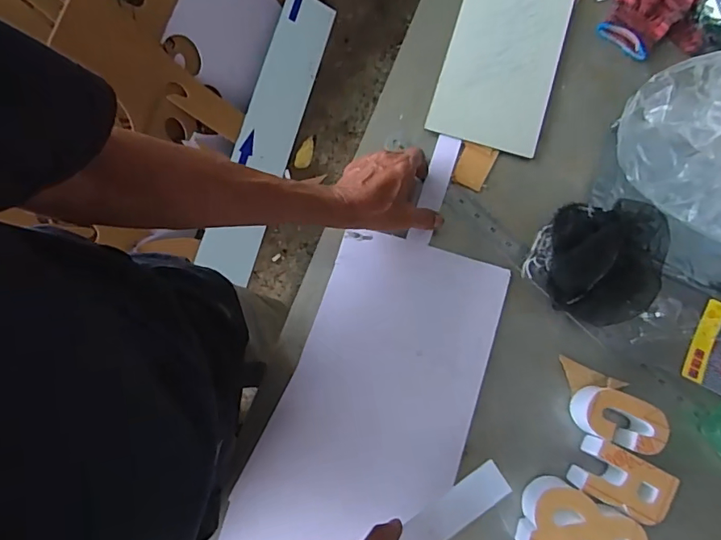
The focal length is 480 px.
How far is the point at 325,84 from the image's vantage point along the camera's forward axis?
146.9cm

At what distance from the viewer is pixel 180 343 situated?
36.0cm

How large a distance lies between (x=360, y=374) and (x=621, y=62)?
0.518 metres

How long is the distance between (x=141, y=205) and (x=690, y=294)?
584 mm

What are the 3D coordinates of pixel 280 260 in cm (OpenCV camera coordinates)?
(-22.5, -2.6, 135.0)

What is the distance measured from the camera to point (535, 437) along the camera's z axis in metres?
0.551

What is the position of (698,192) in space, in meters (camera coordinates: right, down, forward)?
(0.374, -0.086, 0.534)

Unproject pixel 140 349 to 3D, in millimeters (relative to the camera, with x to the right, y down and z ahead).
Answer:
(-155, 56, 339)

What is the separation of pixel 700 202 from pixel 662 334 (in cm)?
15.1

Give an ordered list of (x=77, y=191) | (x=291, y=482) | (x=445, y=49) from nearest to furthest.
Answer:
(x=77, y=191), (x=291, y=482), (x=445, y=49)

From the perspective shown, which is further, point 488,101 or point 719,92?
point 488,101

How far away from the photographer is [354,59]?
1469 mm

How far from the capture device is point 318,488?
0.548 metres

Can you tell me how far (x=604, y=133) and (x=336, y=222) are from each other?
0.368 m

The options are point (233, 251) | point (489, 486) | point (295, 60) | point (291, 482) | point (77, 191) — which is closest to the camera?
point (77, 191)

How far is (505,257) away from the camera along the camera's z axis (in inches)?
22.53

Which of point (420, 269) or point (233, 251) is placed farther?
point (233, 251)

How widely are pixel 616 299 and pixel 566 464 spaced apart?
191 mm

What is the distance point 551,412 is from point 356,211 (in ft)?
1.056

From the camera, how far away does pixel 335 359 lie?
0.581 meters

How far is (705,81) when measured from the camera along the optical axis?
506mm

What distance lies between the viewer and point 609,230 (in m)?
0.513

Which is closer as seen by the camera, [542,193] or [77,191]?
[77,191]
